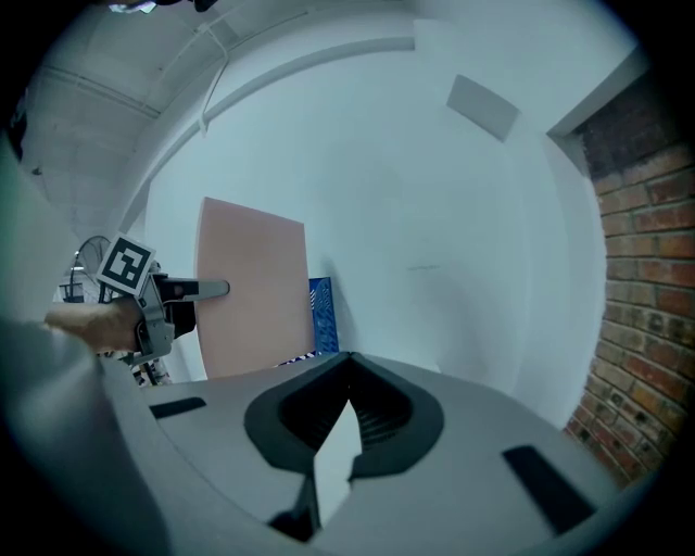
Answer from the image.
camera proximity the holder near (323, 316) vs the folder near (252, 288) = the folder
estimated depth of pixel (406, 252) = 442mm
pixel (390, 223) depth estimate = 445mm
